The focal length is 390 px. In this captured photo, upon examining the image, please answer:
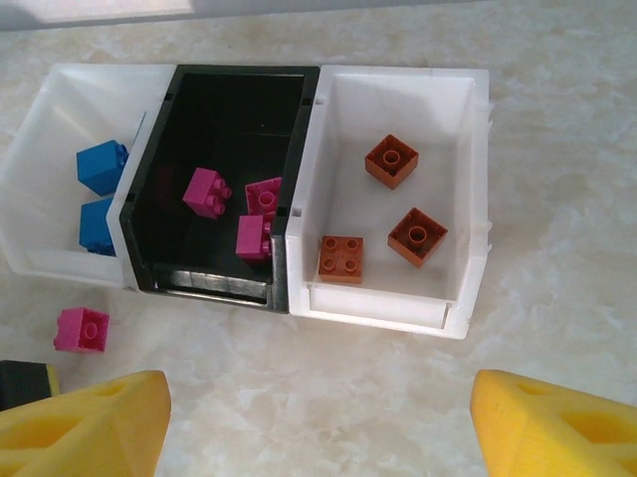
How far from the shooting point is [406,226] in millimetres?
301

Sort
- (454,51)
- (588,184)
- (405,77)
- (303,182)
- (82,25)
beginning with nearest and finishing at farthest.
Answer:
(303,182)
(405,77)
(588,184)
(454,51)
(82,25)

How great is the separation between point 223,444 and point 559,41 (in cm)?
45.7

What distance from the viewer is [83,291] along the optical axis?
34.4 centimetres

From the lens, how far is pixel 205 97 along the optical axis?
13.09 inches

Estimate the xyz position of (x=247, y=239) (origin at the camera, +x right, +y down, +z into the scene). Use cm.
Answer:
(-5.5, -0.2, 30.1)

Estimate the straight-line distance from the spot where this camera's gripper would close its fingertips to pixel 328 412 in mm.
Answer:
205

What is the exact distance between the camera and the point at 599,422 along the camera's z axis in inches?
2.77

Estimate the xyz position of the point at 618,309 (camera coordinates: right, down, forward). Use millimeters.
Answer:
(213, 48, 275)

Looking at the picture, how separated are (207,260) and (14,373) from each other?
14.8cm

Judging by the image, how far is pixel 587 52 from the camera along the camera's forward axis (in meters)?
0.357

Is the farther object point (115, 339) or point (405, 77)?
point (115, 339)

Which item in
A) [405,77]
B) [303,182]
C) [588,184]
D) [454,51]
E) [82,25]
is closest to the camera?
[303,182]

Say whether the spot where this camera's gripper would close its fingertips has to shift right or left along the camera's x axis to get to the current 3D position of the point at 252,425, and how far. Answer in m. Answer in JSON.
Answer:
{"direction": "left", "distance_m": 0.049}

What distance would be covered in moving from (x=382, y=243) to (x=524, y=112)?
177 mm

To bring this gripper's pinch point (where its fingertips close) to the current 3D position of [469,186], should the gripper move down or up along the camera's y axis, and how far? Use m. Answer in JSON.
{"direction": "up", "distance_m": 0.071}

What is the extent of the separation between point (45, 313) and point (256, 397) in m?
0.208

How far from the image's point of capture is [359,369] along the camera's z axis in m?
0.287

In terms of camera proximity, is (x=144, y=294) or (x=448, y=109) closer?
(x=448, y=109)

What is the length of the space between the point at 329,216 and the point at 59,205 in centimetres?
24.6

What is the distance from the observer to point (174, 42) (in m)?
0.444

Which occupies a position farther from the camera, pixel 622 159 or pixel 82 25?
pixel 82 25

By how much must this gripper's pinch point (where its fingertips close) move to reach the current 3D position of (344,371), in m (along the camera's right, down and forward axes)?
(0.019, 0.059, 0.194)

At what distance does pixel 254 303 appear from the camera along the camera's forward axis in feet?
0.919

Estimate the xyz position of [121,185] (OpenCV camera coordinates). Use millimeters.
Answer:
(-143, -42, 282)

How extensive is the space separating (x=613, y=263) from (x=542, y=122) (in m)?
0.133

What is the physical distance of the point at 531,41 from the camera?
37.1 centimetres
